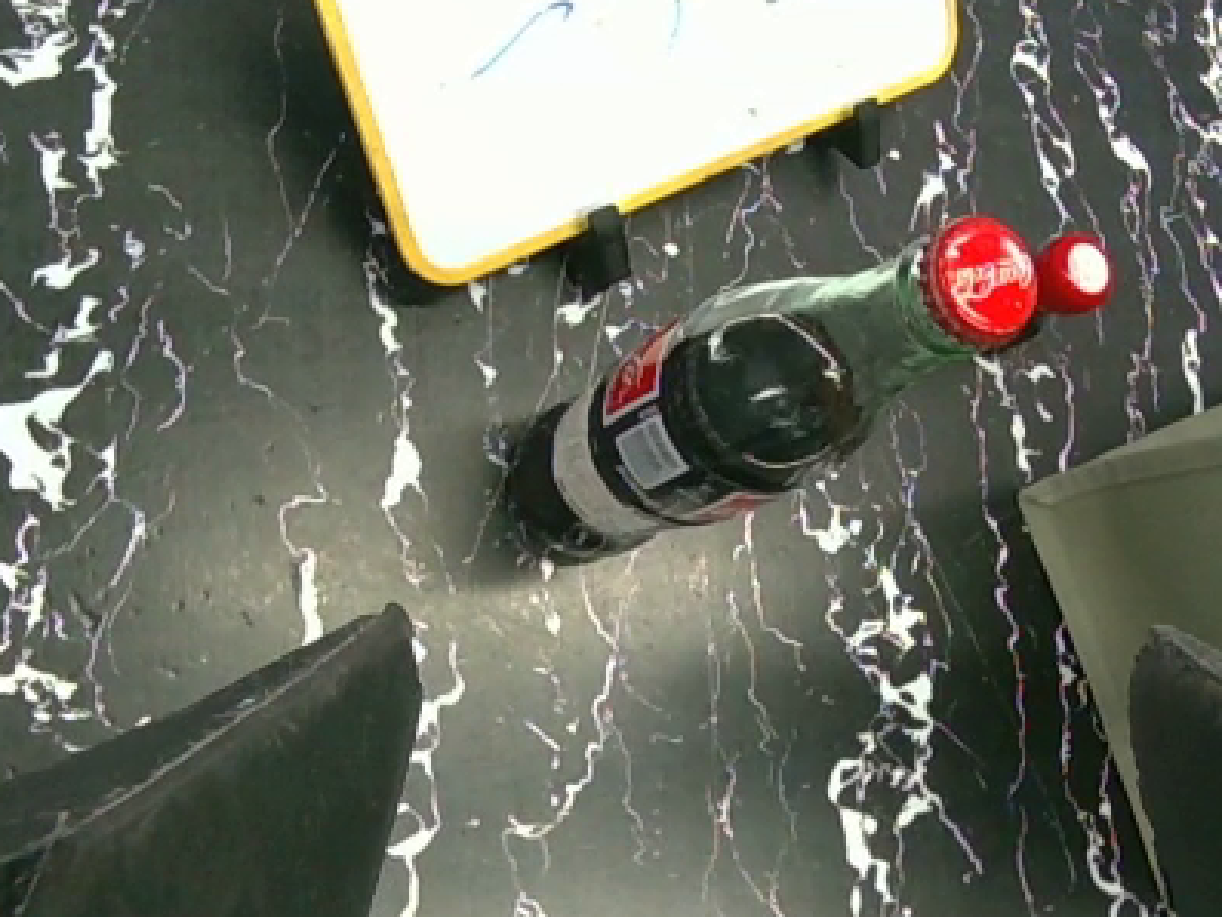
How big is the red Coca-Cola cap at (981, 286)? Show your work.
Real size ≈ 2.6 cm
Edge pixels: (981, 220), (981, 343)
Apparent size = 343 − 220 = 123 px
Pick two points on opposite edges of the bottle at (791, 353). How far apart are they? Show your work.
Real size ≈ 5.1 cm
Edge pixels: (752, 288), (850, 451)
Apparent size = √((850 − 752)² + (451 − 288)²) = 190 px
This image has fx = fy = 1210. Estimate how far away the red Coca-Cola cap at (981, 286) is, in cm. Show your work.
Distance from the camera = focal length × real size ÷ apparent size = 1210 × 2.6 ÷ 123 = 25.6 cm
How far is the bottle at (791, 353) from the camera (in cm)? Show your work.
Distance from the camera = focal length × real size ÷ apparent size = 1210 × 5.1 ÷ 190 = 32.5 cm
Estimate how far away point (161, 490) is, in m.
0.43
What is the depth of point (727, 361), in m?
0.32
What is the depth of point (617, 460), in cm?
37.0
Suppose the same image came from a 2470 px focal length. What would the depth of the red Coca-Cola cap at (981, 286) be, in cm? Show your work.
Distance from the camera = focal length × real size ÷ apparent size = 2470 × 2.6 ÷ 123 = 52.2 cm
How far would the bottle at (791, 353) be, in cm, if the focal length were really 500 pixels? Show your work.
Distance from the camera = focal length × real size ÷ apparent size = 500 × 5.1 ÷ 190 = 13.4 cm
